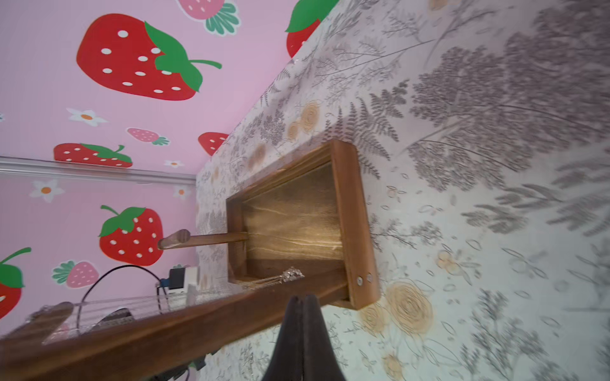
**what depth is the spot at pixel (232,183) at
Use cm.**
~52.3cm

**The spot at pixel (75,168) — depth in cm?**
~64.1cm

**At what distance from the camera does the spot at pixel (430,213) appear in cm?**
~17.8cm

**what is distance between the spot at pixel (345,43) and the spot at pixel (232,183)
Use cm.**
~37.7cm

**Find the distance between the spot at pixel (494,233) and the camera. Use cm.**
~14.7cm

